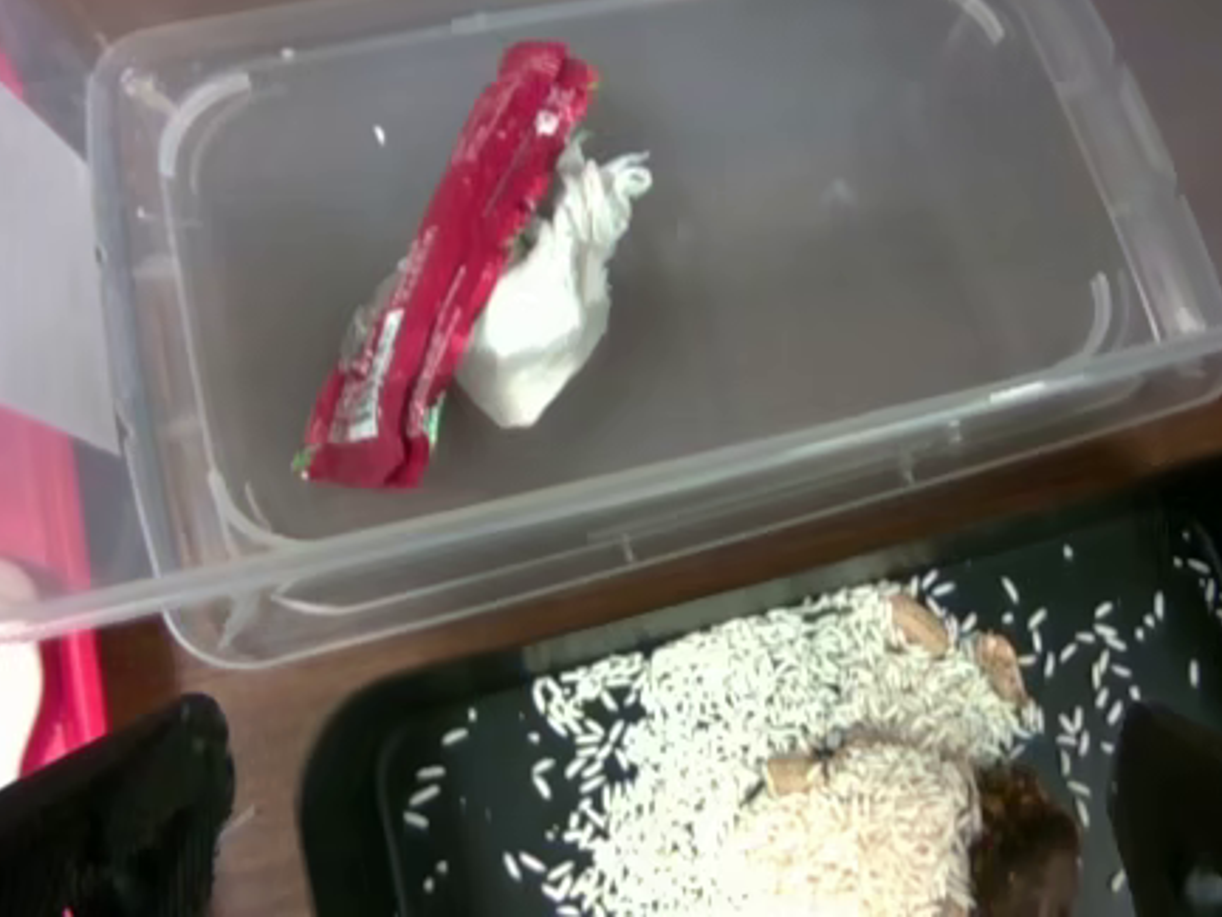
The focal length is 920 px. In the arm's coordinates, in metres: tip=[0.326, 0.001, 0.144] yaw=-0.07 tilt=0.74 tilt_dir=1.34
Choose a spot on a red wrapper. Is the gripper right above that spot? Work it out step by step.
Red wrapper: pixel (368, 438)
Where the gripper would land: (585, 707)
Error right in the picture ≈ -0.054 m
Error up in the picture ≈ 0.060 m
Picture right, in the arm's axes = (cos(yaw), sin(yaw)) = (cos(-0.07), sin(-0.07)) = (0.998, -0.070)
Picture up, in the arm's axes = (-sin(yaw), cos(yaw)) = (0.070, 0.998)
Move = error right × picture right + error up × picture up = -0.054 × (0.998, -0.070) + 0.060 × (0.070, 0.998) = (-0.050, 0.064) m
Target = tip + move = (0.326, 0.001) + (-0.050, 0.064) = (0.276, 0.065) m
Distance to move = √((-0.050)² + 0.064²) = 0.081 m
Lined up (within 0.02 m)? 0.081 ≥ 0.02, so no
